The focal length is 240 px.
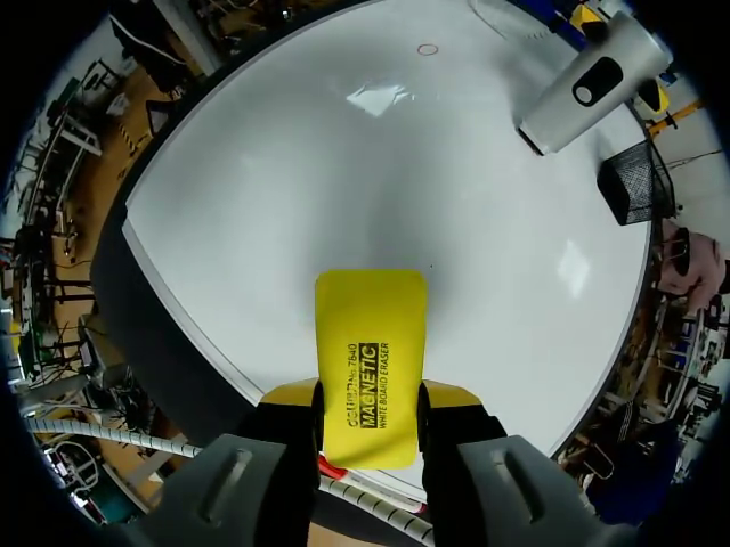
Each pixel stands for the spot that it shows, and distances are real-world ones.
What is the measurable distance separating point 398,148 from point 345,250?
9.2 cm

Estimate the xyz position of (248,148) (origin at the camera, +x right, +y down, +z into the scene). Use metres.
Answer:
(-0.107, -0.113, 0.167)

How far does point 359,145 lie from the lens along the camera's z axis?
0.169 m

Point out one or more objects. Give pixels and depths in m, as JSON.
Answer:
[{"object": "yellow block eraser", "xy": [368, 331], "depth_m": 0.090}]

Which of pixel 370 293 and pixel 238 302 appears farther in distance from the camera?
pixel 238 302

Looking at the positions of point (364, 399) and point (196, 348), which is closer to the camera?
point (364, 399)

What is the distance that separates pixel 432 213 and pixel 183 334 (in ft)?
0.772

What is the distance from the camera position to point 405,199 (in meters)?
0.169

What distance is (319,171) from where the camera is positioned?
168 mm

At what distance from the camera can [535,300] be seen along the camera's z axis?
0.171 metres

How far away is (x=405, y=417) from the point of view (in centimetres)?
8.9

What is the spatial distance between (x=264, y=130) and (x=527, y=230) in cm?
24.5

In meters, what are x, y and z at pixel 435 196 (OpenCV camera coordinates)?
(0.048, -0.062, 0.170)

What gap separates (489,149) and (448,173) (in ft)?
0.176

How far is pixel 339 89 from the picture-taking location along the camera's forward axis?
17.0 cm

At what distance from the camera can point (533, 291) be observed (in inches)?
6.73

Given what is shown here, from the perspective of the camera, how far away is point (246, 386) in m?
0.164
